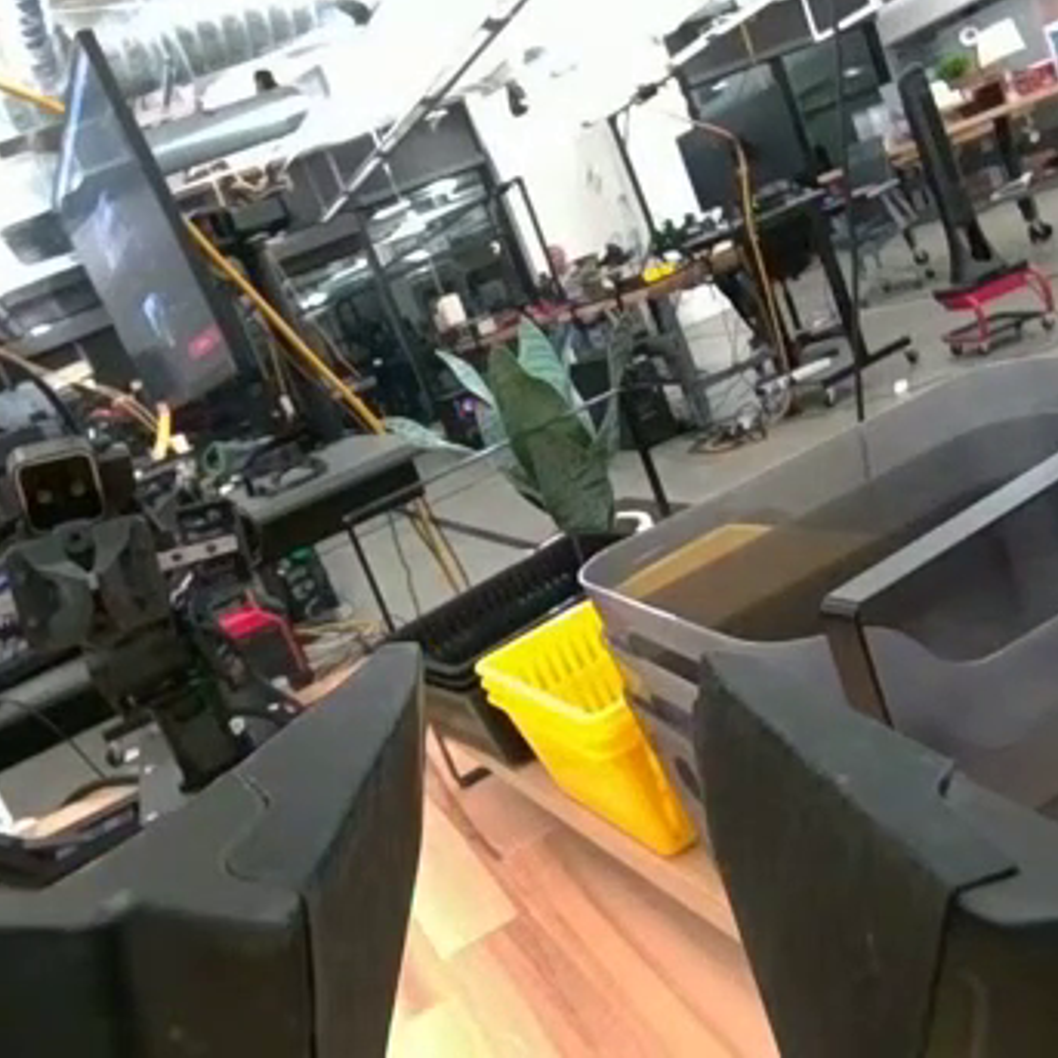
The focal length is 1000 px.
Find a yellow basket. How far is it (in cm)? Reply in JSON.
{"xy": [578, 723], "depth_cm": 38.1}
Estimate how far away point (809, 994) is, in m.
0.078
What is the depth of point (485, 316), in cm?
522.0
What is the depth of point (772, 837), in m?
0.084
